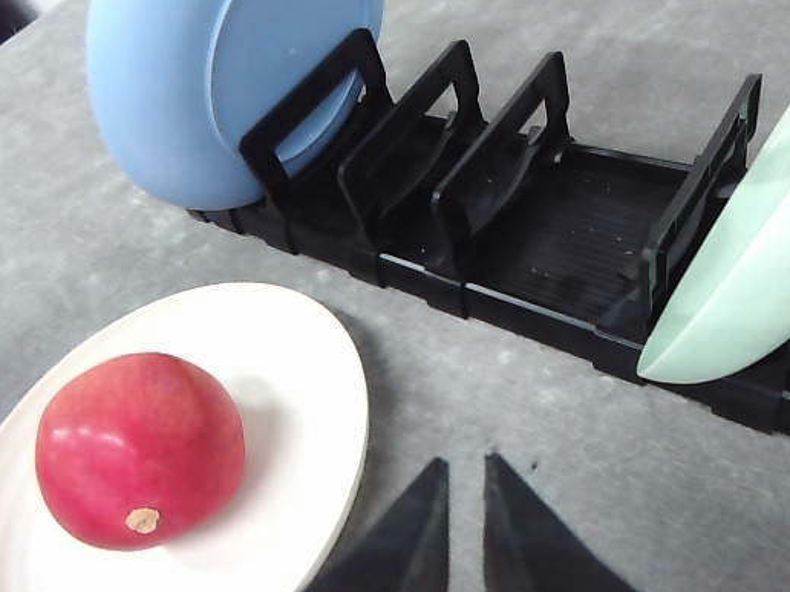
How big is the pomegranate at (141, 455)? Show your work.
Physical span ~ 7.4 cm
Opposite edges: (96, 366), (180, 533)
Span in the image = sqrt((180 - 96)**2 + (533 - 366)**2) = 187 px
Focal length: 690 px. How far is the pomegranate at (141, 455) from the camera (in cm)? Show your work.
Distance = focal length * physical span / span in the image = 690 * 7.4 / 187 = 27.3 cm
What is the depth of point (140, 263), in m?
0.441
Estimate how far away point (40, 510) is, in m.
0.338
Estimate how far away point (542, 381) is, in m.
0.308
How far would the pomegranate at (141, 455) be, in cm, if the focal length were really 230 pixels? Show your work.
Distance = focal length * physical span / span in the image = 230 * 7.4 / 187 = 9.1 cm
